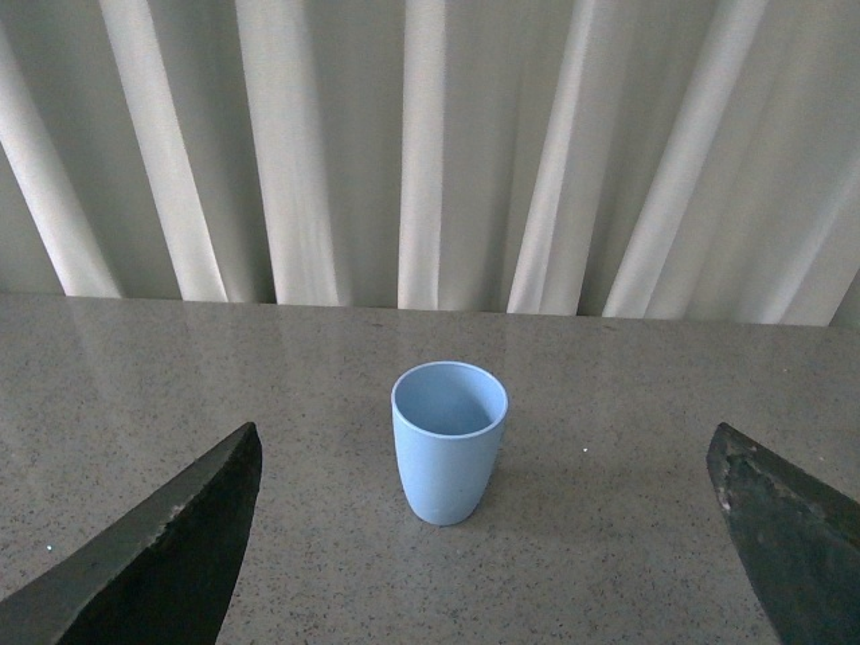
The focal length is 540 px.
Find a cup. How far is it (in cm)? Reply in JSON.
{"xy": [450, 441], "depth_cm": 32.8}
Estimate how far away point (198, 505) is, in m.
0.08
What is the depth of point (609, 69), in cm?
49.7
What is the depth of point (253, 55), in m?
0.51
